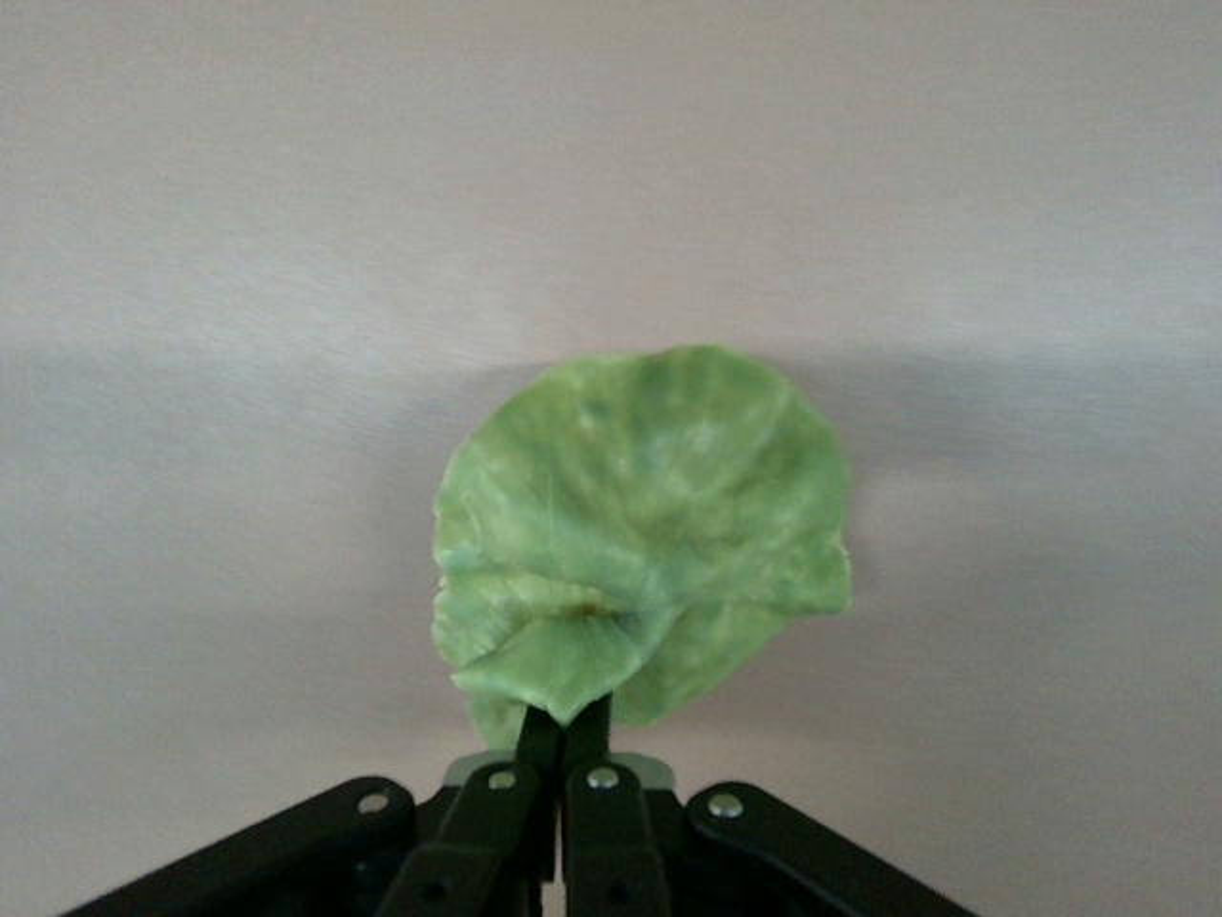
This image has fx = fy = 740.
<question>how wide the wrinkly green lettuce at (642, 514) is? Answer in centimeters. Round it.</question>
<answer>9</answer>
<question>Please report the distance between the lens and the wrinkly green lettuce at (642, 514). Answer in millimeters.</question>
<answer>151</answer>
